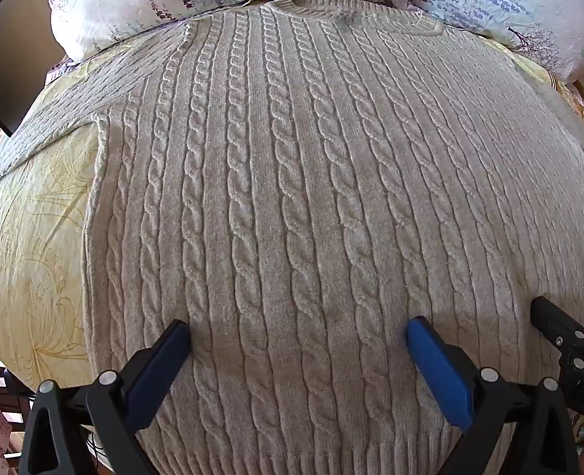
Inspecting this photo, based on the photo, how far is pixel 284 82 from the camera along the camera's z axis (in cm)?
16.0

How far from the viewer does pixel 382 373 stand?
97 mm

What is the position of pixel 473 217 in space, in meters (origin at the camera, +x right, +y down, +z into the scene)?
(0.104, -0.013, 0.122)

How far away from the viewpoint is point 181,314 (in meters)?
0.108

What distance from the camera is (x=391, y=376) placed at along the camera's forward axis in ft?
0.317

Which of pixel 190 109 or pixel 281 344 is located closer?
pixel 281 344

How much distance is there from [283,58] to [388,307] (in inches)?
7.67

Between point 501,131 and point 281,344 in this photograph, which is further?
point 501,131

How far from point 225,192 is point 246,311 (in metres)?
0.060

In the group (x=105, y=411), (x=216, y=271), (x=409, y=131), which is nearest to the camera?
(x=105, y=411)

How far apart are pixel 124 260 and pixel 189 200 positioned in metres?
0.048

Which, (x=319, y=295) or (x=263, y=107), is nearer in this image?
(x=319, y=295)

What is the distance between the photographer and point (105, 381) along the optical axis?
0.182 feet

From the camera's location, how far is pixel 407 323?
103 millimetres

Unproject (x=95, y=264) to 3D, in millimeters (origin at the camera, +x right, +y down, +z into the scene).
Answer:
(-108, 13, 111)

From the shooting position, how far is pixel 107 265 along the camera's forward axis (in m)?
0.114

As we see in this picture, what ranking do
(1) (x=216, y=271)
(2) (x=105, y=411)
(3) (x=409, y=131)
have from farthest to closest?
1. (3) (x=409, y=131)
2. (1) (x=216, y=271)
3. (2) (x=105, y=411)

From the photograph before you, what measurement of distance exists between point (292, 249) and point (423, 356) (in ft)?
0.242

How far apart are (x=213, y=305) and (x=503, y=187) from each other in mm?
189

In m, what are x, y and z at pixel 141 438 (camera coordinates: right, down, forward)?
(-0.079, 0.101, 0.084)

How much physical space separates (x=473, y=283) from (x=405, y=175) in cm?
7.0

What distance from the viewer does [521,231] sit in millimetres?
117

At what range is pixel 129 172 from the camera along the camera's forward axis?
13.5 centimetres
